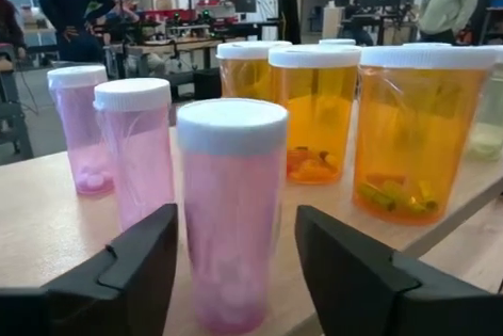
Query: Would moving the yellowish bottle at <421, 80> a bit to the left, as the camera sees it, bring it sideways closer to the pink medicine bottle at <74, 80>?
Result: yes
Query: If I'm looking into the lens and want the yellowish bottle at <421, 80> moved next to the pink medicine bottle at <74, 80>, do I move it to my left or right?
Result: right
